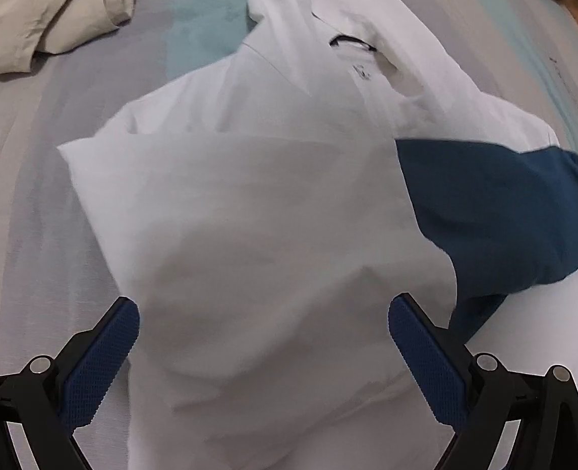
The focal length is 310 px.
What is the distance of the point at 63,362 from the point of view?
2.49 inches

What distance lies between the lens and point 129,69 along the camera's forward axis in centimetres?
24.6

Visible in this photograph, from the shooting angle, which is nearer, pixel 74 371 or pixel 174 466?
pixel 74 371

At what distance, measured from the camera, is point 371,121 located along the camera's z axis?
0.790 ft

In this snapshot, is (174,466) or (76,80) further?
(76,80)

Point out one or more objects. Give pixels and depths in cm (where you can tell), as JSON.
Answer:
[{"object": "white jacket", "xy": [266, 238]}, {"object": "bed", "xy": [13, 167], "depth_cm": 19.5}]

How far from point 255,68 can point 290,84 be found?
3.2 cm

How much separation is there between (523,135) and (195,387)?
0.381 metres

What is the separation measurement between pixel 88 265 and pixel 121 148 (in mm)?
87

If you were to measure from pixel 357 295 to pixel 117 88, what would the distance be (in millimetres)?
272

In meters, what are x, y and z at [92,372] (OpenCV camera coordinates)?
(-0.055, 0.040, 0.069)

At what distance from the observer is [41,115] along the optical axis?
0.215m

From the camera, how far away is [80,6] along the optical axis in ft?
0.713

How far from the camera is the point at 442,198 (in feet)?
0.664

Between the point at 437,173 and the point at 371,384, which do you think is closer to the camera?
the point at 371,384

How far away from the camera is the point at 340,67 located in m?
0.248

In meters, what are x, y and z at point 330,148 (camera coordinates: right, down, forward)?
(0.030, -0.061, 0.211)

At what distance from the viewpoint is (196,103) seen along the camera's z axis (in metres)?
0.207
